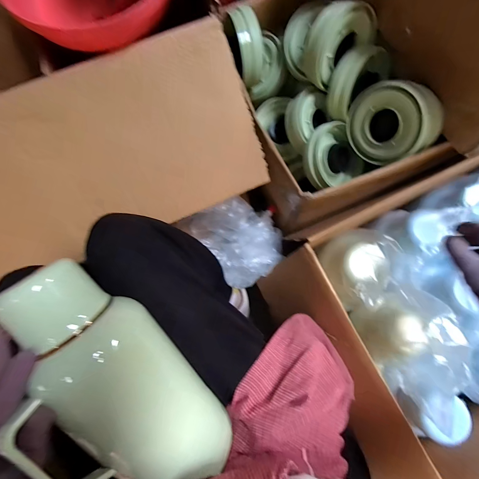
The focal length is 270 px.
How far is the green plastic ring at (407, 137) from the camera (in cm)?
47.2
